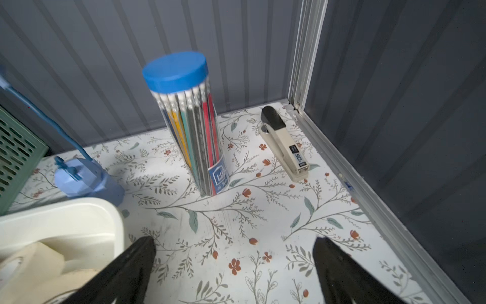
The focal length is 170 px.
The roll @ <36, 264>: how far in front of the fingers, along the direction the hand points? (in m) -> 0.058 metres
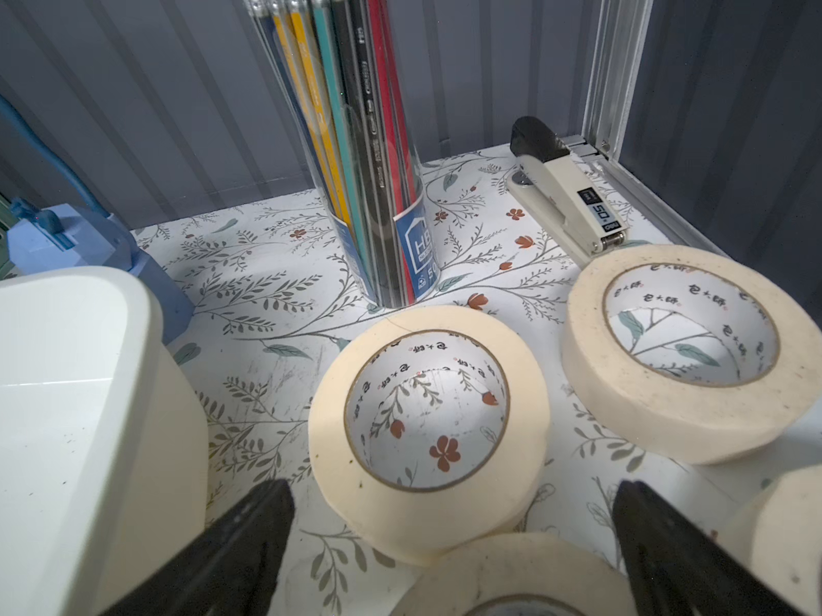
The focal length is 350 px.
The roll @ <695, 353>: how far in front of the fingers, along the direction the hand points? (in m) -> 0.114 metres
